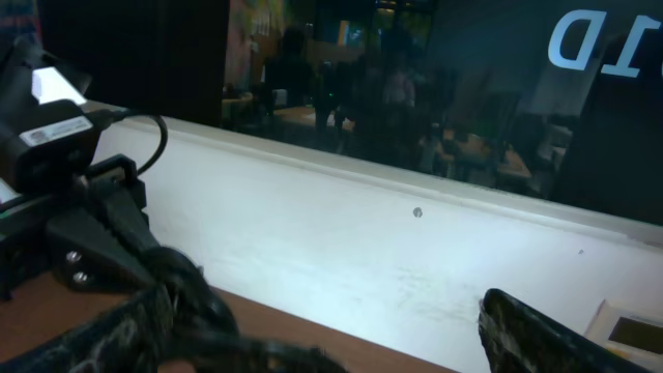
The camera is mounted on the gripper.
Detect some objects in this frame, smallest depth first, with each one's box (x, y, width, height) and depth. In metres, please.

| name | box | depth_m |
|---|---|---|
| glass window | [223, 0, 440, 225] | 0.557 |
| white electronic device | [585, 300, 78, 73] | 0.567 |

